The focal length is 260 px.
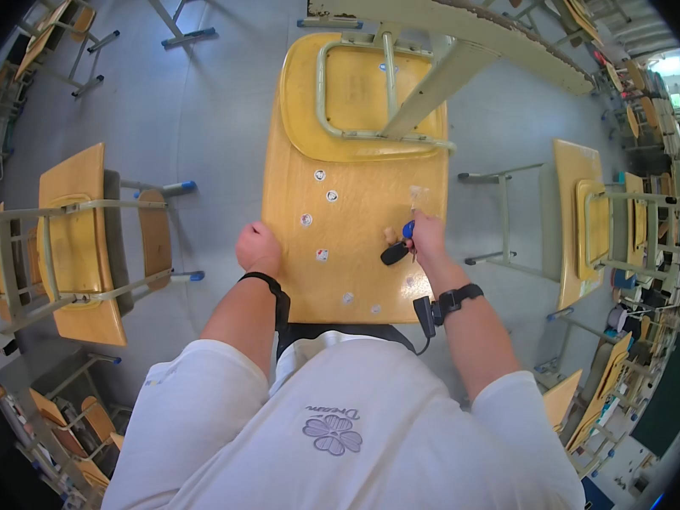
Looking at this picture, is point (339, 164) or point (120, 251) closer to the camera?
point (339, 164)

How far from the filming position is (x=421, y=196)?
55.1 centimetres

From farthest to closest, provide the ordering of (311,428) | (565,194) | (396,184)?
(565,194) > (396,184) > (311,428)

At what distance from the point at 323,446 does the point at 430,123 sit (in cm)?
61.5

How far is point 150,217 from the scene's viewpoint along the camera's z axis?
2.286 ft

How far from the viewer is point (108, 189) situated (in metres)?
0.594

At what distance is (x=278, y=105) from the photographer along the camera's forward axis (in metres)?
0.471

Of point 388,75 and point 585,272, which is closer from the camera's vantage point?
point 388,75

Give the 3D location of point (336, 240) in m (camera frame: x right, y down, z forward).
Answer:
(-0.007, -0.029, 0.547)

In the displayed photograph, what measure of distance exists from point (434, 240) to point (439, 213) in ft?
0.438

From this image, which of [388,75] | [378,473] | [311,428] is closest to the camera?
[378,473]

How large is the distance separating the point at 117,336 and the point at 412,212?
851 mm

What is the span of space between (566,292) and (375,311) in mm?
732

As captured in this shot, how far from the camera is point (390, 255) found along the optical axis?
553 millimetres

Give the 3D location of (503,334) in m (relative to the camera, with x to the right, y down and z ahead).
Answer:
(0.245, 0.120, 0.323)

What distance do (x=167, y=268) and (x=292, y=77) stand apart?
2.453 ft

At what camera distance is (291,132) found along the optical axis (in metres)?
0.482

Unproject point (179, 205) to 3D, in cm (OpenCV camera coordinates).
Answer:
(-86.3, -26.7, 120.3)

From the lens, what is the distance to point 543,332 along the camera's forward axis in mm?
1802

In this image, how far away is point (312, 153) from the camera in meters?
0.503

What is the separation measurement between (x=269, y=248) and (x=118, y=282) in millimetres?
649

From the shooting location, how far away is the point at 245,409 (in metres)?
0.184
